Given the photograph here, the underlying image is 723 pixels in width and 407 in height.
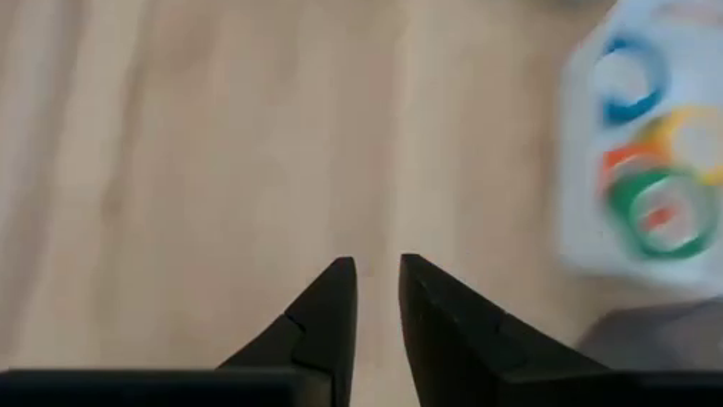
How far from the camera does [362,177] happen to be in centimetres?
34.0

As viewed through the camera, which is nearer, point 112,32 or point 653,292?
point 112,32

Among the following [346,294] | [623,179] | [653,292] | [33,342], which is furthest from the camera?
[653,292]

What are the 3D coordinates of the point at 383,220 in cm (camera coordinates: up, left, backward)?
(-1.2, -1.5, -33.7)

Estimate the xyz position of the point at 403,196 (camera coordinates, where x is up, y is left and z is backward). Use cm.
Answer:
(0.5, -3.0, -34.3)

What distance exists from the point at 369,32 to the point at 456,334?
33.4cm

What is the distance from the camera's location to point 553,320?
345 mm

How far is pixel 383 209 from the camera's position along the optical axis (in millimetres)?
338

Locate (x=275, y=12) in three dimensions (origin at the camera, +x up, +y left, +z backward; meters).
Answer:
(0.150, 0.068, -0.354)

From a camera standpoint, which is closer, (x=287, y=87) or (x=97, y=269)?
(x=97, y=269)

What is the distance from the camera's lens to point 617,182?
325 mm

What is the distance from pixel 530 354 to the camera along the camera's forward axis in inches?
2.47

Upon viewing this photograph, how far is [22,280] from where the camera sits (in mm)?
284

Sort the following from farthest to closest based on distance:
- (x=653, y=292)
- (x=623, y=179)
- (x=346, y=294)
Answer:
1. (x=653, y=292)
2. (x=623, y=179)
3. (x=346, y=294)

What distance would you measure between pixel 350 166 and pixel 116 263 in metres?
0.175

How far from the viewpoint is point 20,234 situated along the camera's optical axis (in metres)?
0.289

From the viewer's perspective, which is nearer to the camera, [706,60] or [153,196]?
[153,196]

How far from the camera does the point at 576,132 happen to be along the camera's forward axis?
332 millimetres

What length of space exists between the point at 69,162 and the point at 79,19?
11.1 centimetres

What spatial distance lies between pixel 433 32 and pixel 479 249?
178 millimetres

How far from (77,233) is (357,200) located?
7.60 inches

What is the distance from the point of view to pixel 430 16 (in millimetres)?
379

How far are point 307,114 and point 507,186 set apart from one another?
162mm
